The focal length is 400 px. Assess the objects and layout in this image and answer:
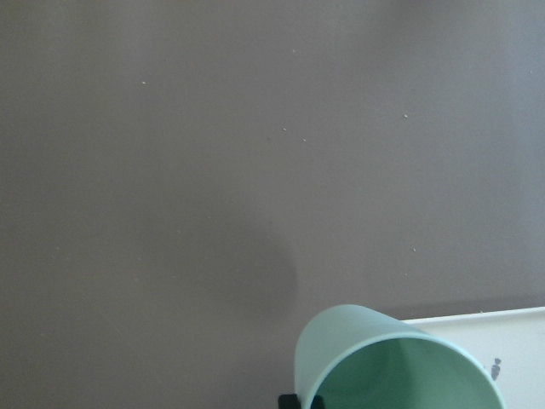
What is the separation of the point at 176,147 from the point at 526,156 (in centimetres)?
29.5

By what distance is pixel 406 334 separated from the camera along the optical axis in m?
0.19

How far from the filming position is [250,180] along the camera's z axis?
0.30 meters

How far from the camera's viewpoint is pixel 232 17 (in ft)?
1.03

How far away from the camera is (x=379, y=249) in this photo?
12.11 inches

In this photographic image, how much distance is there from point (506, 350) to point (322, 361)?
21.9cm

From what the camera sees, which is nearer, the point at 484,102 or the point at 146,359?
the point at 146,359

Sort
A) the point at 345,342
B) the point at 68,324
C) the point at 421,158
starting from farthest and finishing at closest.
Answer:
1. the point at 421,158
2. the point at 68,324
3. the point at 345,342

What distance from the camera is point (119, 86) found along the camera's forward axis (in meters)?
0.29

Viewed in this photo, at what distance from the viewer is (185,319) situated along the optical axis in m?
0.28

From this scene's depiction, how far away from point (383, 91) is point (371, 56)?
0.03 meters

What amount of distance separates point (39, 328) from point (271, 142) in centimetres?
20.6

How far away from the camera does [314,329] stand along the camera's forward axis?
0.749 ft

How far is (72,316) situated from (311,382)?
18.2 cm

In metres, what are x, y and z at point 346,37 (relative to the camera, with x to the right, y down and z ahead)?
(0.061, -0.141, 0.329)

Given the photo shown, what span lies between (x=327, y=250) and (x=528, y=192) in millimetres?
186

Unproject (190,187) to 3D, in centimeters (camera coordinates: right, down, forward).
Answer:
(-6.1, -1.4, 29.1)

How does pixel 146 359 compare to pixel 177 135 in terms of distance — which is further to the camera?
pixel 177 135

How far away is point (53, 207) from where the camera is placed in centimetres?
27.4

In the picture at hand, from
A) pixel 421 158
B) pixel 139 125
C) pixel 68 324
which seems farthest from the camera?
pixel 421 158

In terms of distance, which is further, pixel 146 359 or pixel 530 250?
pixel 530 250

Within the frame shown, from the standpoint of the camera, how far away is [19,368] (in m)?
0.26

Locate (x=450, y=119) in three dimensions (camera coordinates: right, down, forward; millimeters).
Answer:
(150, -74, 334)
